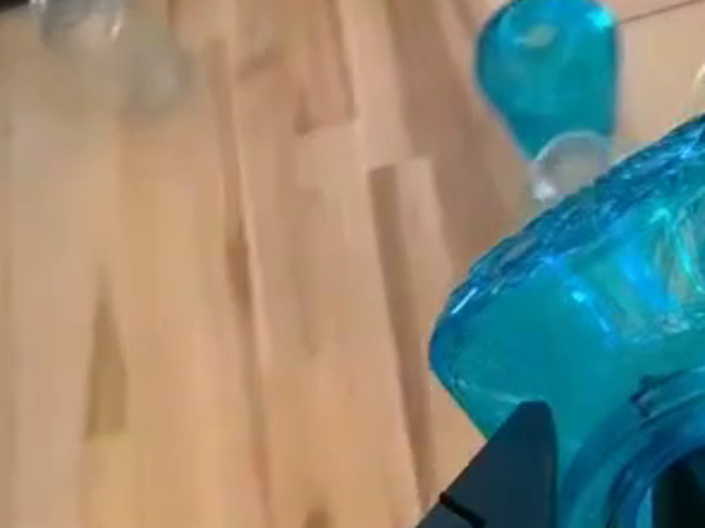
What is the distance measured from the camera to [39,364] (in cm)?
57.1

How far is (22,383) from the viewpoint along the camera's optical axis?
572 mm

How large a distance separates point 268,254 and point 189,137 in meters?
0.113

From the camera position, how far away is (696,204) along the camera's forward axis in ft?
0.337

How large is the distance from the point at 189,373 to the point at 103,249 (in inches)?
4.59

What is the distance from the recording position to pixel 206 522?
49.1 cm

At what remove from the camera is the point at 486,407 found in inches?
4.65

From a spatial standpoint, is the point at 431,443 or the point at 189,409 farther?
the point at 189,409

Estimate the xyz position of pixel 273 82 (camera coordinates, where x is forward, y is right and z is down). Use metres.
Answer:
(0.570, -0.051, -0.126)

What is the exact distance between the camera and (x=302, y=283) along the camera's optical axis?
51.5 centimetres

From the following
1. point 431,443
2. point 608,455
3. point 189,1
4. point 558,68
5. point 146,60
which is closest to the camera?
point 608,455

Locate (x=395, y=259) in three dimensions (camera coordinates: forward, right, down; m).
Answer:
(0.495, 0.029, -0.003)

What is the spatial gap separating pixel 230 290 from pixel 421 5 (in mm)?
232

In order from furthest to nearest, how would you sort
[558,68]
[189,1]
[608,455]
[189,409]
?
[189,1] → [189,409] → [558,68] → [608,455]

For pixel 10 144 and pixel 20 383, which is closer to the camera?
pixel 20 383

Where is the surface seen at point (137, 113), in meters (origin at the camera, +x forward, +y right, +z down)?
(0.605, -0.148, -0.107)

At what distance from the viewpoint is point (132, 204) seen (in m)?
0.583

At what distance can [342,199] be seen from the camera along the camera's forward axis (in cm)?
52.2

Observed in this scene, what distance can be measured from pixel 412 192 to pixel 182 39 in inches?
8.84

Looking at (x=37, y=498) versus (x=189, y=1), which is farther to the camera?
(x=189, y=1)

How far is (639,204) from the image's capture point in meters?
0.107

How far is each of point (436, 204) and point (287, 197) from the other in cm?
10.3

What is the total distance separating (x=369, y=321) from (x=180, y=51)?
0.826 ft
